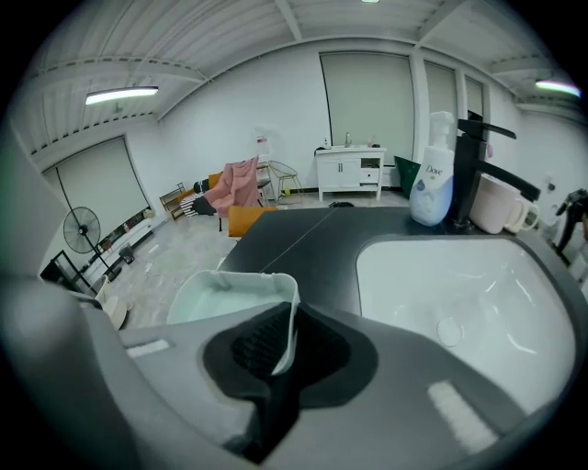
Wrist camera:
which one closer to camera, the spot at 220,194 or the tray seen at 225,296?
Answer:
tray seen at 225,296
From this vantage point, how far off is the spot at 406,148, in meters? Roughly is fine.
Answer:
1.88
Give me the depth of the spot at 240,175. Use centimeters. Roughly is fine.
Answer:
186
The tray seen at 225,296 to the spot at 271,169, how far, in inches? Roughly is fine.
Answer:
93
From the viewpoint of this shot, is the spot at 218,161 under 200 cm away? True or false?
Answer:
false
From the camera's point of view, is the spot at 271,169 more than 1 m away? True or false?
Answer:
true
